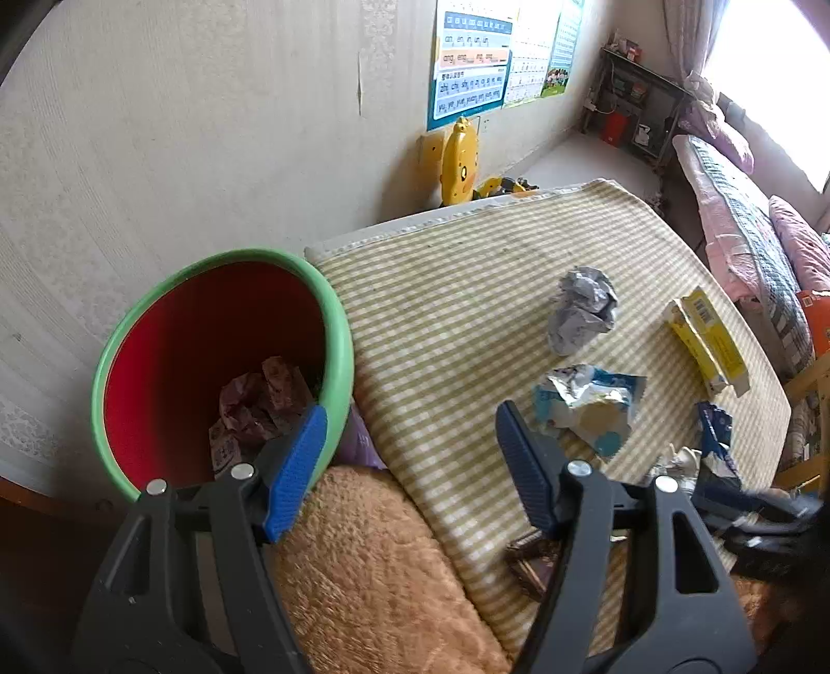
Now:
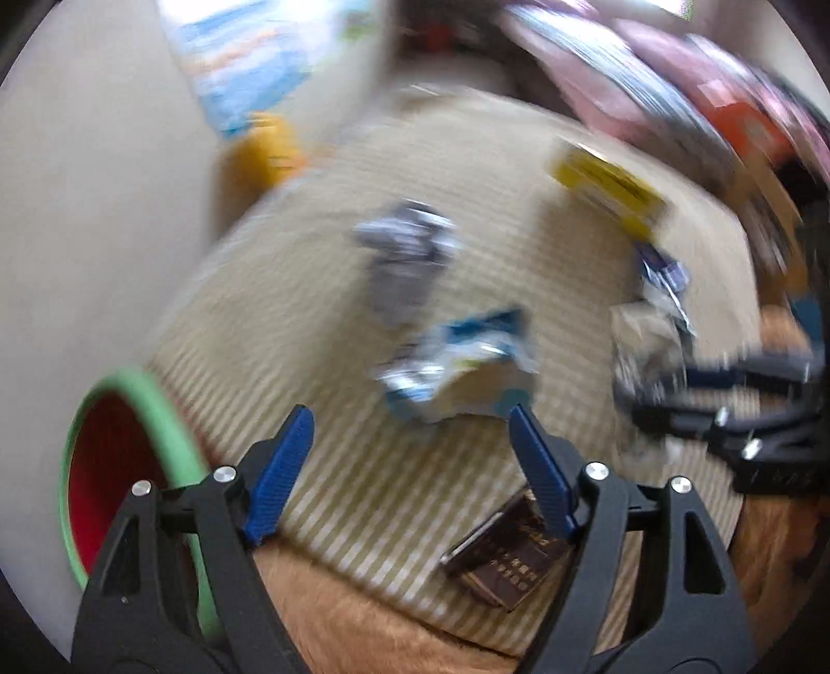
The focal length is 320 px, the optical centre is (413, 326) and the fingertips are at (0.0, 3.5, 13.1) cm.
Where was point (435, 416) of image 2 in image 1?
[565, 423]
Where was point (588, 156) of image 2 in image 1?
[705, 300]
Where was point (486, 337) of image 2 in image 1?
[616, 388]
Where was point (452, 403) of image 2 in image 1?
[579, 420]
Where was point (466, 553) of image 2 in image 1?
[530, 546]
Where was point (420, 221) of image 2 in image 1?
[604, 290]
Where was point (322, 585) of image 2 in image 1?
[408, 519]
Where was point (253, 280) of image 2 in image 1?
[441, 256]
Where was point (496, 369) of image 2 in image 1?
[615, 412]
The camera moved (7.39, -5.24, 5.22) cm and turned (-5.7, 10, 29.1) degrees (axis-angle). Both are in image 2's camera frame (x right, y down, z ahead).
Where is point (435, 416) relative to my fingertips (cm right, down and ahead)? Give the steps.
Same point in image 1: (565, 423)
Lens distortion: large, but it mostly cancels out here
Corrected for the turn = (565, 423) rotated by (5.7, -10, -29.1) degrees = (519, 320)
Shift in y = 320 - 416 = -96 px
Pixels from centre = 320 - 326 = -6 px
Depth = (focal length · move down - pixels from centre · move ahead) / shift = (320 · (-5.24) - (-6) · 5.22) / (-96) = (-1676.8 - (-31.32)) / (-96) = -1645.48 / (-96) = 17.1 cm
Right of the camera ≈ 1.2 cm
Down from the camera ≈ 5.0 cm
Offset = (right, down, depth) - fingertips = (1.2, 5.0, 17.1) - (0.0, 3.5, 13.1) = (1.2, 1.5, 4.0) cm
Between the fingers? no
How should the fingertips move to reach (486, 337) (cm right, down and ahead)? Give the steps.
Same point in image 1: (616, 388)
Lens distortion: too large to triangulate
Depth ≈ 17.3 cm
Right of the camera = (x - centre x) · depth / focal length = (486 - 413) · 17.3 / 320 = 3.9 cm
Down from the camera = (y - centre y) · depth / focal length = (337 - 326) · 17.3 / 320 = 0.6 cm
Offset = (right, down, depth) - fingertips = (3.9, 0.6, 17.3) - (0.0, 3.5, 13.1) = (3.9, -2.9, 4.2) cm
Between the fingers? no
